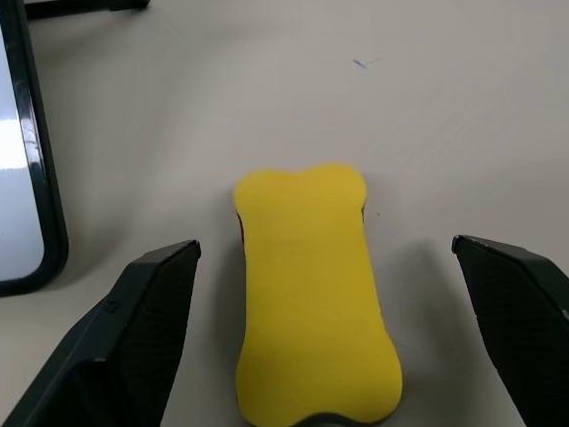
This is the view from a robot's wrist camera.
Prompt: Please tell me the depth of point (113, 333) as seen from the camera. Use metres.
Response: About 0.061 metres.

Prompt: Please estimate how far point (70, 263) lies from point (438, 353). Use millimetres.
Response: About 103 millimetres.

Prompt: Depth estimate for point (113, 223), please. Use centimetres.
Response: About 11.5 centimetres.

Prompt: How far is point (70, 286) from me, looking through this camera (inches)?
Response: About 4.2 inches.

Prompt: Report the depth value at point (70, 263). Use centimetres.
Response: About 11.0 centimetres.

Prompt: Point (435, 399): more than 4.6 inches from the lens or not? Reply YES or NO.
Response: NO.

